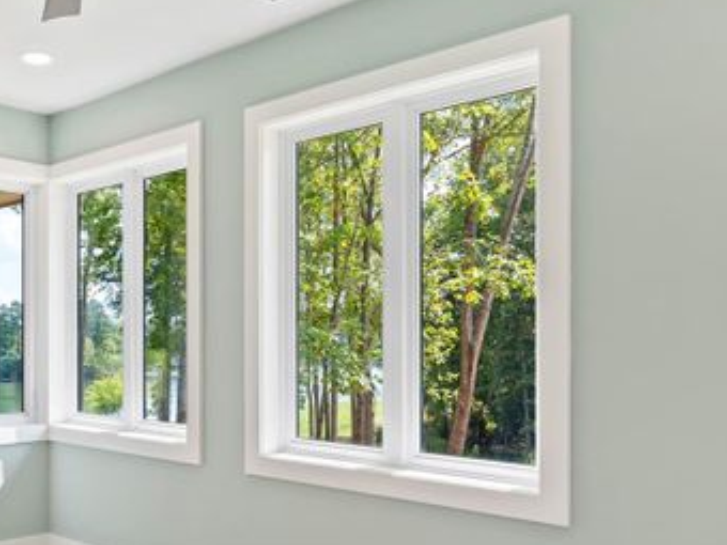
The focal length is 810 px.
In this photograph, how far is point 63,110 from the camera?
459 centimetres

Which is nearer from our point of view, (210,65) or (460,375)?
(460,375)

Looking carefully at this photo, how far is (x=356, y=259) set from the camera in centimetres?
359

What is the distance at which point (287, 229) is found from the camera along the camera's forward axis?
3781 millimetres

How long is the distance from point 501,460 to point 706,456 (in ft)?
2.28

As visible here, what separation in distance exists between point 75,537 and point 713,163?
3.52m

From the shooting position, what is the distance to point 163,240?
14.1 ft

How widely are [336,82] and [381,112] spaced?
0.22m

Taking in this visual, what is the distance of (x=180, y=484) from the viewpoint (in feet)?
12.8

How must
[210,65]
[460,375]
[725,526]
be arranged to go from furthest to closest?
[210,65]
[460,375]
[725,526]

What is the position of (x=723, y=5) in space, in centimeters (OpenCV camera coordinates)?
(96, -76, 276)

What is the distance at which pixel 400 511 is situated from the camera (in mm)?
3230

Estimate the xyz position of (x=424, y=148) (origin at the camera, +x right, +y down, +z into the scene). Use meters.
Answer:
(0.19, -0.49, 3.47)

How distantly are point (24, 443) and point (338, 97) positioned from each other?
2671 mm

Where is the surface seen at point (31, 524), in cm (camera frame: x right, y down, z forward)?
(-193, 149, 437)

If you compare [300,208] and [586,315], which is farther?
[300,208]

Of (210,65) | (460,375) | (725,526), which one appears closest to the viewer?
(725,526)

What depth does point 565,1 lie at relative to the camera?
302 cm

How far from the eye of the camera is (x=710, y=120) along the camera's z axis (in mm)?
2763

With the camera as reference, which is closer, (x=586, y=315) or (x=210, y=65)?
(x=586, y=315)

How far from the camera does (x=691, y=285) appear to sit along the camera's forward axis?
2762 mm

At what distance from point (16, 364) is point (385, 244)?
249 centimetres

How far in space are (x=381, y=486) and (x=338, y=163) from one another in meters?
1.38
